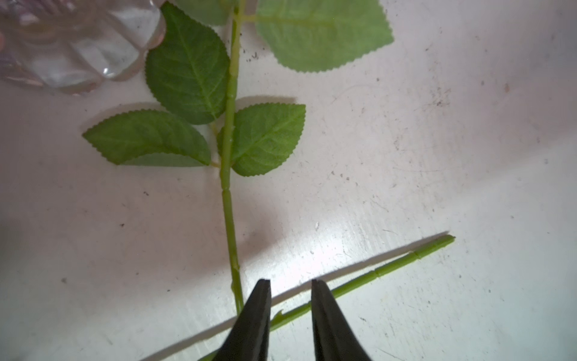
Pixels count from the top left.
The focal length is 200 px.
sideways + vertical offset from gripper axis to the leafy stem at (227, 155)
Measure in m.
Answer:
0.033 to the left and 0.049 up
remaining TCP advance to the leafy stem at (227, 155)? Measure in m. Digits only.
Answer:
0.040
